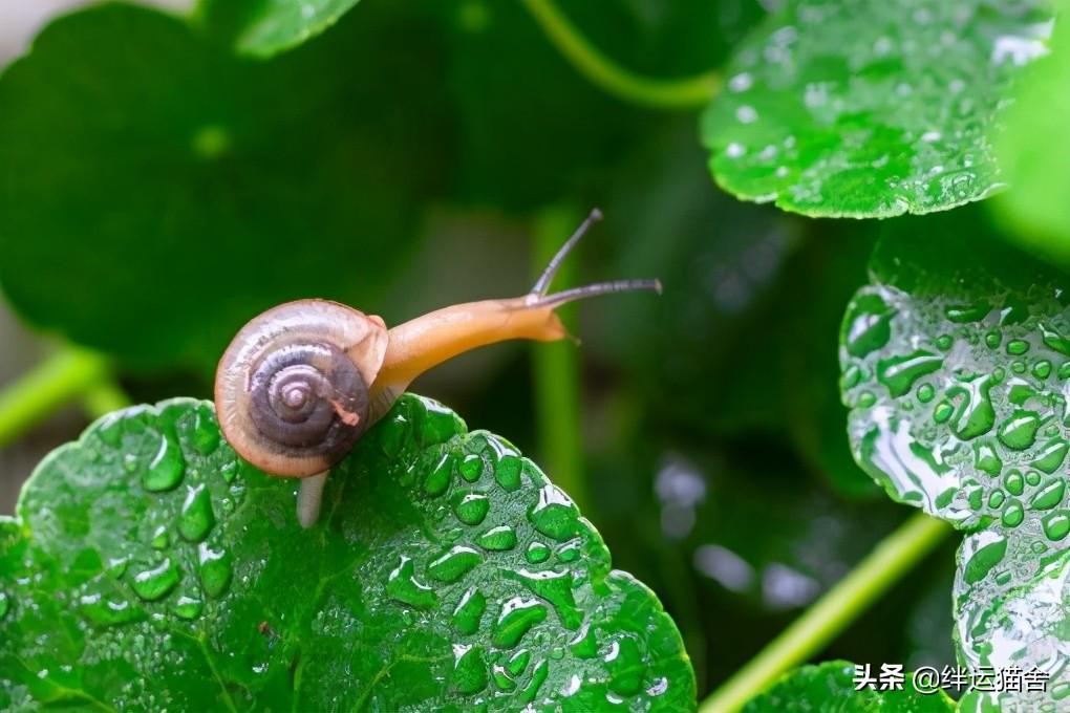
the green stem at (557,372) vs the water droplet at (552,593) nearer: water droplet
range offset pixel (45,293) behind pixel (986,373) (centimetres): 4
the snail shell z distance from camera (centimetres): 11
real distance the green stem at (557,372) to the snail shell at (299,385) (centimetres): 5
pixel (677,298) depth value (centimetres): 17
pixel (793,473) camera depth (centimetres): 16
